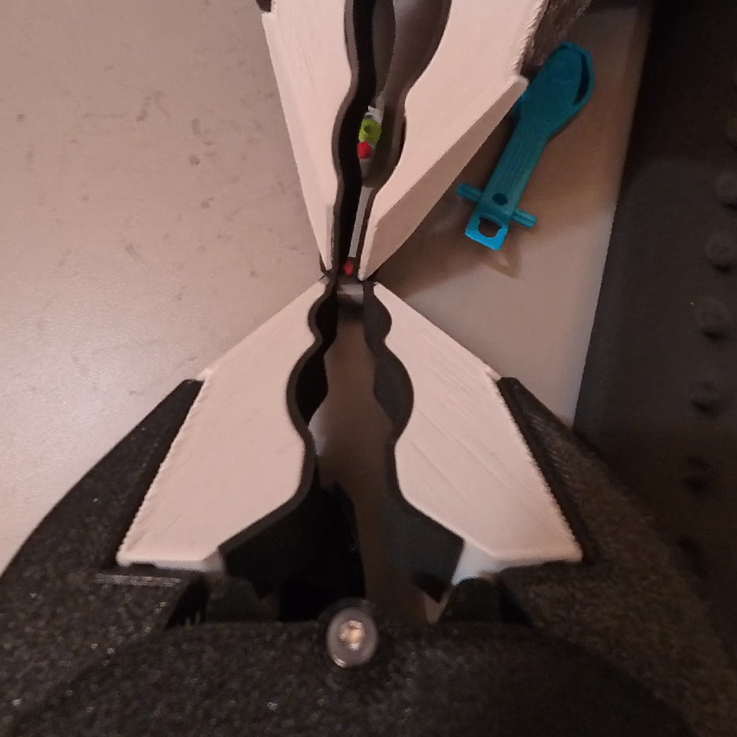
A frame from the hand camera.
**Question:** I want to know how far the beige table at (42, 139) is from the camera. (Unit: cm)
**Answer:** 15.4 centimetres.

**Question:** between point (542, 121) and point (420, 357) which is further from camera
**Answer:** Point (542, 121).

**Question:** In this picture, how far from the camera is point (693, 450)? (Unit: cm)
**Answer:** 13.1 centimetres.

